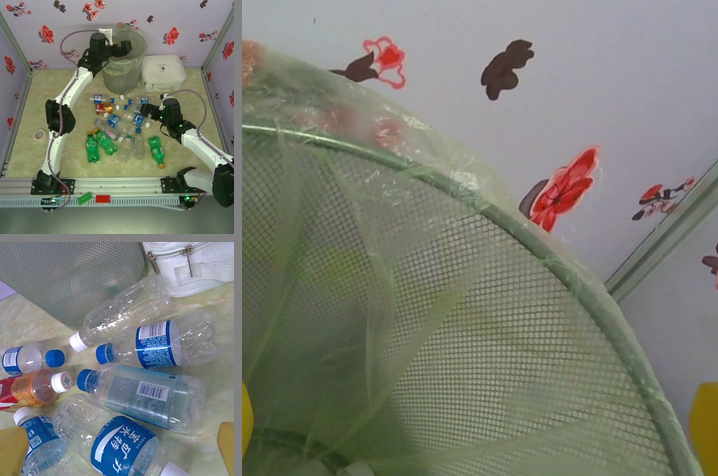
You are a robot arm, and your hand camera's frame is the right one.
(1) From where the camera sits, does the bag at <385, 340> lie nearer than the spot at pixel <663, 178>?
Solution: yes
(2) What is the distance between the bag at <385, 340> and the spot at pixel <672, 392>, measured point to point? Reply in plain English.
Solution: That's roughly 550 mm.
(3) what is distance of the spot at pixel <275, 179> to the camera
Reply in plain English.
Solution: Maybe 211 mm.
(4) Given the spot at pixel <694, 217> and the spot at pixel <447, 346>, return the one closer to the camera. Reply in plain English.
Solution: The spot at pixel <447, 346> is in front.
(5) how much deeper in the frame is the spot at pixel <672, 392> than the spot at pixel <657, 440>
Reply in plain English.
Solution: Something like 502 mm.
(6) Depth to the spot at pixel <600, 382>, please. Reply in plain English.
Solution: Its depth is about 197 mm.
